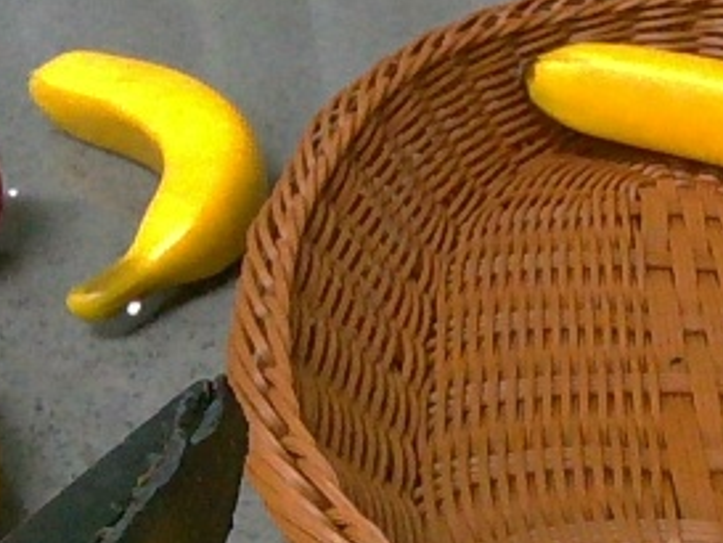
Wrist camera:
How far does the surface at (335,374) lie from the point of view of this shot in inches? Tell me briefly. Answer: The surface at (335,374) sits about 11.3 inches away.
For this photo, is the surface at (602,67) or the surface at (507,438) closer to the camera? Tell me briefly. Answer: It looks like the surface at (507,438) is nearer.
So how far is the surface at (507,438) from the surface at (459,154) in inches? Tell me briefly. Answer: Approximately 5.2 inches.
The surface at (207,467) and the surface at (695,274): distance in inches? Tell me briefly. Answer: Around 10.9 inches.
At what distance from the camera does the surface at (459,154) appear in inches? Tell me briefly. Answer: About 15.6 inches from the camera.
